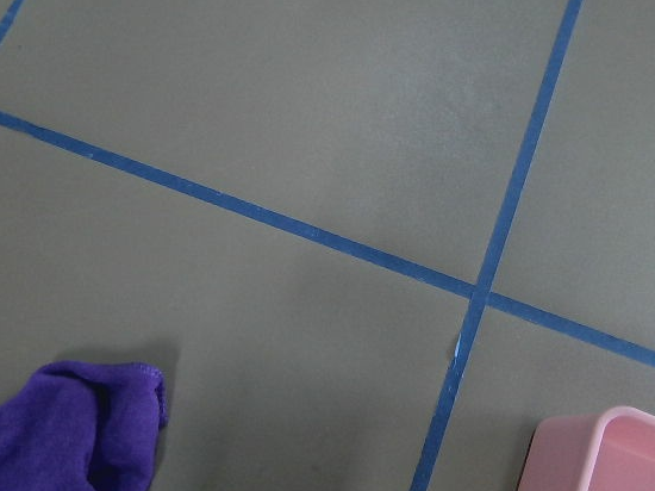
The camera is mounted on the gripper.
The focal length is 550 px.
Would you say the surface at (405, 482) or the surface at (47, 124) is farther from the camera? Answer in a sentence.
The surface at (47, 124) lies farther out.
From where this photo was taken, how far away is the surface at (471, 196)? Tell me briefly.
Somewhere near 37.8 cm.
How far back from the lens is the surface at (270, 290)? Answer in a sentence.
The depth is 36.7 cm.
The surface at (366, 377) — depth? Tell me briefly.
35.2 cm, roughly.
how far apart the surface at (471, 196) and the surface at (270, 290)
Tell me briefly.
About 15.1 cm.
